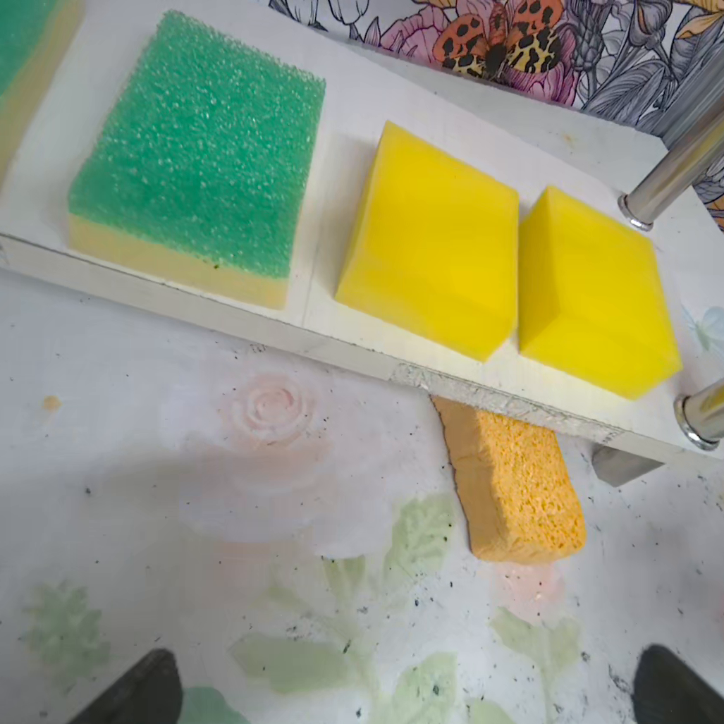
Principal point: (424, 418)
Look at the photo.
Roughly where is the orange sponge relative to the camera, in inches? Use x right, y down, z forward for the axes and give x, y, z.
(2.1, 1.6, 9.0)

